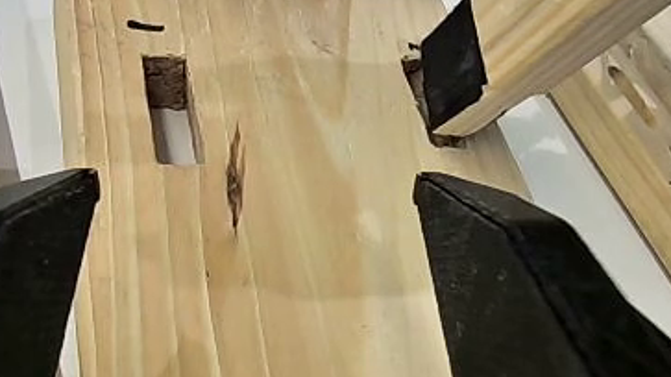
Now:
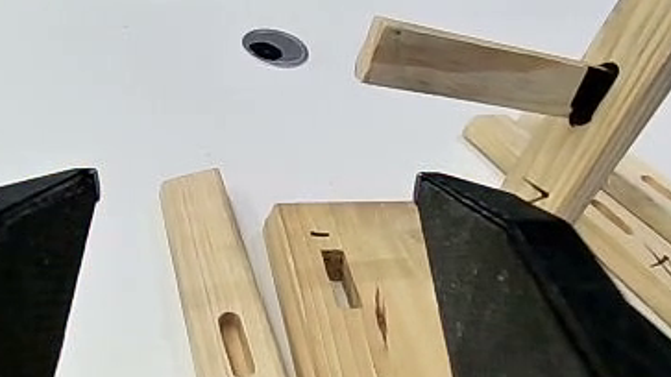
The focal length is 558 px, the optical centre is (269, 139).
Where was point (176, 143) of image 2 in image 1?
out of view
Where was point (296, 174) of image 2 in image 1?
out of view
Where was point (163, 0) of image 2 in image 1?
out of view
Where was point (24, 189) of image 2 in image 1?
on the gripper
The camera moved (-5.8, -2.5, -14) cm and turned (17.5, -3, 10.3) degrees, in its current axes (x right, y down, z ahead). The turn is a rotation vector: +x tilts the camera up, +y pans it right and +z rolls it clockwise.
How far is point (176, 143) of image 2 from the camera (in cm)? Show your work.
In image 1: out of view, so can't triangulate
Depth ≈ 37.2 cm
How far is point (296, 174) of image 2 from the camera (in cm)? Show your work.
In image 1: out of view, so can't triangulate
Depth ≈ 37.0 cm
